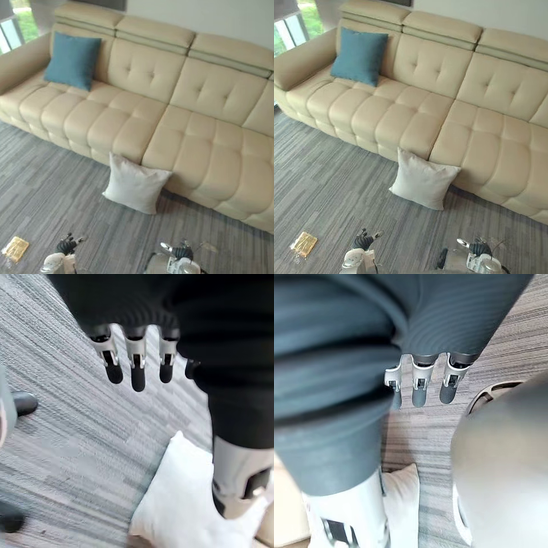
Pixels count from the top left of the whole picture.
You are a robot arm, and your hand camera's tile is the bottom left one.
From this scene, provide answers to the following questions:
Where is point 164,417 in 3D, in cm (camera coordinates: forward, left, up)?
(71.4, -11.8, -2.7)

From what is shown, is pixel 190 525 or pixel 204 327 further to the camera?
pixel 190 525

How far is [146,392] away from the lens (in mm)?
690

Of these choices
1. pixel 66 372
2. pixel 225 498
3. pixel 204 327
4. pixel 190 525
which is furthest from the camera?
pixel 66 372

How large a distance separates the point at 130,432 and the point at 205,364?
1.990 ft

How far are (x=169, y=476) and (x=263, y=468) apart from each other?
59.0cm

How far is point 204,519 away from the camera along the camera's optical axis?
0.450 meters

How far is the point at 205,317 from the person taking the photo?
2.05 inches

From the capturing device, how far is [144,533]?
56.0 centimetres

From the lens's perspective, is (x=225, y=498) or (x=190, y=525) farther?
(x=190, y=525)

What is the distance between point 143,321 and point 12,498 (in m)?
0.622

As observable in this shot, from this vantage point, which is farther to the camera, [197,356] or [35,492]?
[35,492]

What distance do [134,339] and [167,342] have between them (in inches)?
1.02

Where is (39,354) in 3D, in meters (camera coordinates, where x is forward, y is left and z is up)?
(0.550, 0.284, 0.167)

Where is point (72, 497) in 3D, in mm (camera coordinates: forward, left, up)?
(572, 204, -274)

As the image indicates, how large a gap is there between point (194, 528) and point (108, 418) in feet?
1.410

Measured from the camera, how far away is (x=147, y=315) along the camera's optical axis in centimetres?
7.2

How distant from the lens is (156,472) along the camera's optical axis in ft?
2.207

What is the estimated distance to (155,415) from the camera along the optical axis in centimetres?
69.8

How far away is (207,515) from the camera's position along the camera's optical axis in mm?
451

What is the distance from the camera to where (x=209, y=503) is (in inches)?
18.34

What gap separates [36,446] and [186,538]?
50.0 cm

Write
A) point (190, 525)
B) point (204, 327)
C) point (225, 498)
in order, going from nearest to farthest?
point (204, 327) → point (225, 498) → point (190, 525)
